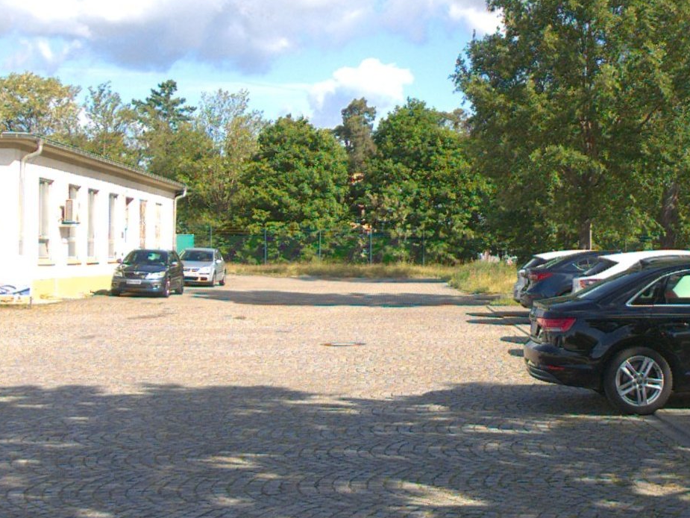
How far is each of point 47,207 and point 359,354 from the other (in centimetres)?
1879

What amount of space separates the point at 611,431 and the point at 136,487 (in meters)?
4.38

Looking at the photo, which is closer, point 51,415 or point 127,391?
point 51,415

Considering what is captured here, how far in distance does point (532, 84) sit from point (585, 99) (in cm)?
410

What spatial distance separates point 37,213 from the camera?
34131 millimetres

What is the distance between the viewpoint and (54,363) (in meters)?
19.1

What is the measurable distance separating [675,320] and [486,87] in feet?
64.8

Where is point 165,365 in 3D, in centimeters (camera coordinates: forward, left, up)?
(1845, 270, -153)

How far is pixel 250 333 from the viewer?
25035 mm

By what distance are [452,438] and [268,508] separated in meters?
3.18

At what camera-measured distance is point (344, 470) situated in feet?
30.0

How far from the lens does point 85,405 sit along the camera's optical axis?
14296mm

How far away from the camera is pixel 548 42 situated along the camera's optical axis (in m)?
29.8

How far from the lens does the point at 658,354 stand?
11583 millimetres

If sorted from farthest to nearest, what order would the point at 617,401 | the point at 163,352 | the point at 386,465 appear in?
the point at 163,352, the point at 617,401, the point at 386,465

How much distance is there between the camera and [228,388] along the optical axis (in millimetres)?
15518

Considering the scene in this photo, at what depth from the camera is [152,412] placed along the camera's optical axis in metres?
13.3

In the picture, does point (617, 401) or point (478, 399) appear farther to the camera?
point (478, 399)

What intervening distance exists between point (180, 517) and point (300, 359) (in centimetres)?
1138

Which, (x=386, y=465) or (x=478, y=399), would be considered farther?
(x=478, y=399)

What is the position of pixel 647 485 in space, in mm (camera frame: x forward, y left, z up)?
(8215, -2089, -1493)

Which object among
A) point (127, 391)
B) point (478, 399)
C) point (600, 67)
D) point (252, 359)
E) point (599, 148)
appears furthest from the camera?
point (599, 148)

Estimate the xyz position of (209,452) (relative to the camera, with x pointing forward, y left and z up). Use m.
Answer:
(10.28, 1.13, -1.55)
